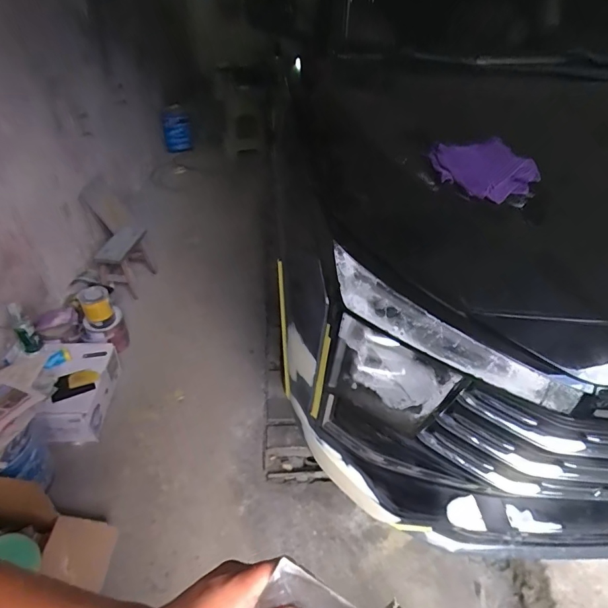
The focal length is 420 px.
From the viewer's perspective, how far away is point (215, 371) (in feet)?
6.160

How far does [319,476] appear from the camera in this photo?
4.829 feet

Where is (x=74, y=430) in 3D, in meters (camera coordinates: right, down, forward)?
(-0.766, 0.422, 1.390)

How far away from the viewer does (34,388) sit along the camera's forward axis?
123.6 cm

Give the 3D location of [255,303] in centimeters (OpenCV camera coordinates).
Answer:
(-24.2, -0.5, 207.8)

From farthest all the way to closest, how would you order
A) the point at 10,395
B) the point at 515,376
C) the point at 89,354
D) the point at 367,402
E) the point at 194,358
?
the point at 194,358, the point at 89,354, the point at 10,395, the point at 367,402, the point at 515,376

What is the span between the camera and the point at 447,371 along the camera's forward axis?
731 mm

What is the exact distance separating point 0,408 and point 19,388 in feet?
0.272

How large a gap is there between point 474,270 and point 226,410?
46.21 inches

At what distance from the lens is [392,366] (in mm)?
850

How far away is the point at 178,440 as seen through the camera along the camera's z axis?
1543 millimetres

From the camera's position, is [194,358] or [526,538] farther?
[194,358]

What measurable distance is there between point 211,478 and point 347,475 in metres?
0.621

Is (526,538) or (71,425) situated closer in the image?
(526,538)

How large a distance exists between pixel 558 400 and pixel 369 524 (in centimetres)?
92.4

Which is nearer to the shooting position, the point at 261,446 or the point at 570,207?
the point at 570,207

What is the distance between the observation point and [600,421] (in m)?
0.665

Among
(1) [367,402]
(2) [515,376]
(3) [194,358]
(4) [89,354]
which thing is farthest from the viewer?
(3) [194,358]

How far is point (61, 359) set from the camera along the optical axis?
1528 mm

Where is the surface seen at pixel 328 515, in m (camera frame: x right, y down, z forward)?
(0.082, 0.697, 1.376)

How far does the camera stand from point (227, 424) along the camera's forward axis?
159.8 cm

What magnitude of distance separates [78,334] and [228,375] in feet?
2.073

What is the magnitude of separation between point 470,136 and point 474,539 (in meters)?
0.926
